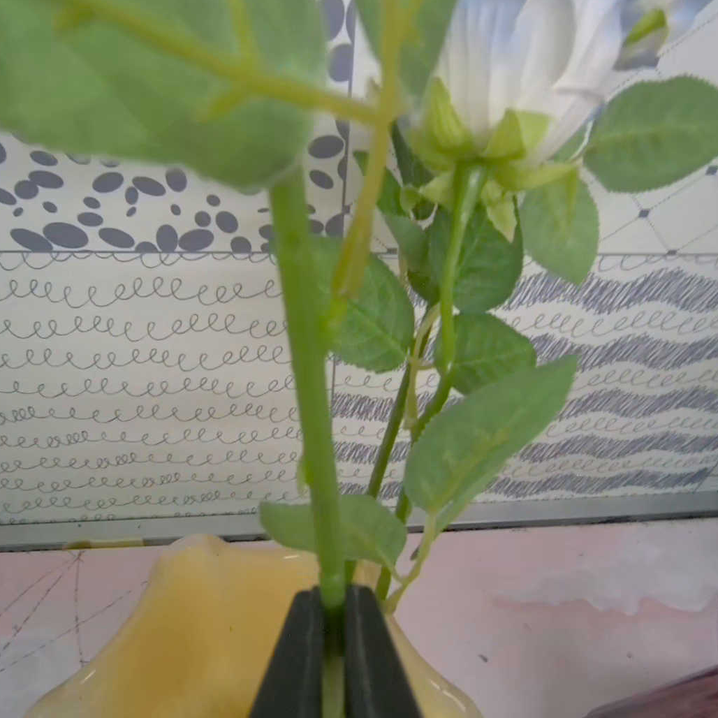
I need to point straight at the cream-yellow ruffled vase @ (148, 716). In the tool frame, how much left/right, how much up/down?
Left 70mm and down 108mm
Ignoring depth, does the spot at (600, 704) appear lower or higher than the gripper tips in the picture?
Lower
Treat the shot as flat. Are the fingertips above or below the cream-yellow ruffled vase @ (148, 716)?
Above
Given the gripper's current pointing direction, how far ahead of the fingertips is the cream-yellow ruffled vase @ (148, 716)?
About 38mm
